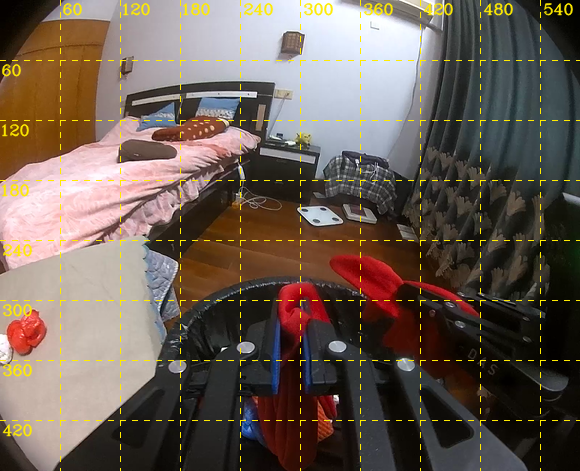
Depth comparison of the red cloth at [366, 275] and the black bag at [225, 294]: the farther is the black bag.
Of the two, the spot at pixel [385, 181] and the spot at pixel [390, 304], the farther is the spot at pixel [385, 181].
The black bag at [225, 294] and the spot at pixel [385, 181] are 185.0 cm apart.
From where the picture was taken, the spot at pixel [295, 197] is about 184.6 cm away.
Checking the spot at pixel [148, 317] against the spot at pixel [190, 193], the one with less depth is the spot at pixel [148, 317].
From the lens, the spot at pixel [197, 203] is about 111.6 cm away.
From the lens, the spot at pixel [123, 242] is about 36.5 cm away.
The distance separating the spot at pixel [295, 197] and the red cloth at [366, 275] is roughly 172.4 cm.
